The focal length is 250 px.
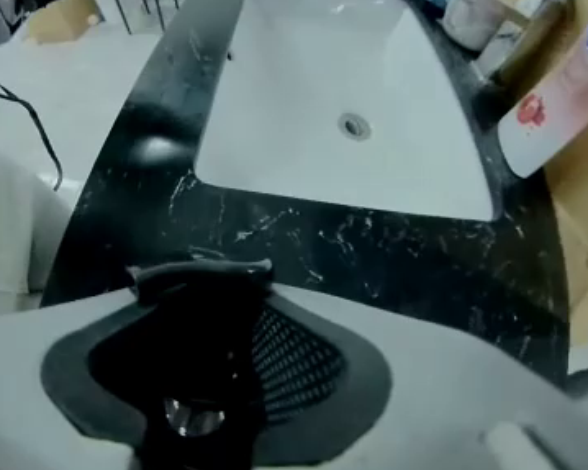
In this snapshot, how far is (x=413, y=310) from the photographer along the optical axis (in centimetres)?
18.9

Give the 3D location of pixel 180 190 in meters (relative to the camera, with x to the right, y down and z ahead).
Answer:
(-0.087, -0.032, 0.177)

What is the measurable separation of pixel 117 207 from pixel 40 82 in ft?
7.550

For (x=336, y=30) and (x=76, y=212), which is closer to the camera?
(x=76, y=212)

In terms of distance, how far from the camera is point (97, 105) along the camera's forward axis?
3.645 ft

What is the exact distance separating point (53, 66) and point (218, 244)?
247.0 centimetres

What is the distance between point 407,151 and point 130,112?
279 millimetres

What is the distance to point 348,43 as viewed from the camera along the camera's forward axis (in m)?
0.289

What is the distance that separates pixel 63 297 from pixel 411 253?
0.863 feet

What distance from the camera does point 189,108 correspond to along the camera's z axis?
19.9cm

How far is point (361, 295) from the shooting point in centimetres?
18.2

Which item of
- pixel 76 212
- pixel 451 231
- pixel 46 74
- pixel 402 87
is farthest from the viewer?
pixel 46 74

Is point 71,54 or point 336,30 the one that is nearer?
point 336,30

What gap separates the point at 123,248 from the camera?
6.19 inches

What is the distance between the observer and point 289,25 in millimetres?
280

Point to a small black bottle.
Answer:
[202,377]

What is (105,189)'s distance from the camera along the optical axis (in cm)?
16.3

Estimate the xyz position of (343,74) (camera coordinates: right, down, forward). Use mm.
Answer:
(69, -186, 263)
